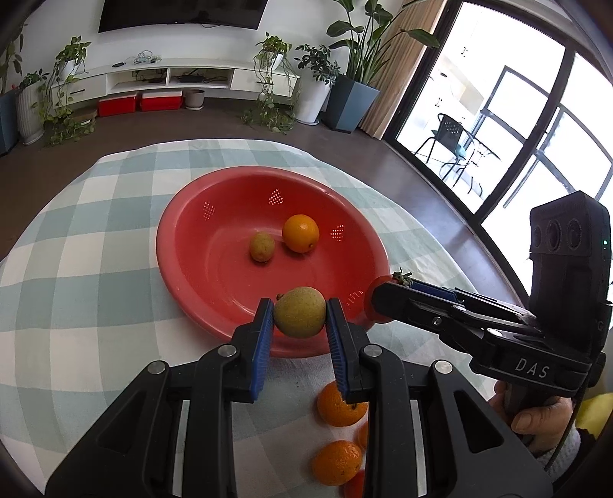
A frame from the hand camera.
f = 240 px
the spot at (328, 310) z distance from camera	4.3 inches
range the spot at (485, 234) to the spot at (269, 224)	84.6 inches
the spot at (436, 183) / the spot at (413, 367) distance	96.2 inches
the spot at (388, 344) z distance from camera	8.2 inches
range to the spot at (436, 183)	79.5 inches
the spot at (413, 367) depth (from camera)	2.8 inches
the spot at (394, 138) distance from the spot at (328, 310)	107.8 inches
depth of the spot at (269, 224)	10.3 inches
